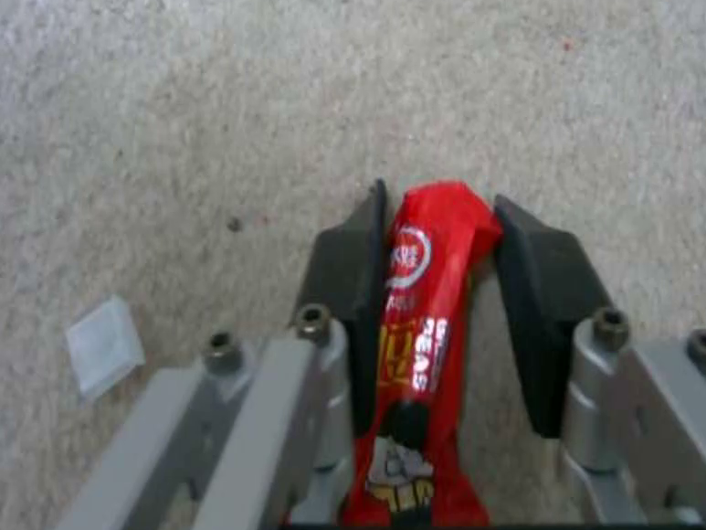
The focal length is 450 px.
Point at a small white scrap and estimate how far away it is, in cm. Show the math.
Position in the image: (105, 355)
Opposite edges: (81, 319), (124, 377)
Apparent size = √((124 − 81)² + (377 − 319)²) = 72 px
Real size ≈ 1.7 cm
Depth = focal length × real size ÷ apparent size = 450 × 1.7 ÷ 72 = 10.6 cm
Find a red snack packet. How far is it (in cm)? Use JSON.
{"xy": [432, 277], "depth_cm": 10.3}
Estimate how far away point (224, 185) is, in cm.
12.9
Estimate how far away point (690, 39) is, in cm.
15.1
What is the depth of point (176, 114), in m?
0.135
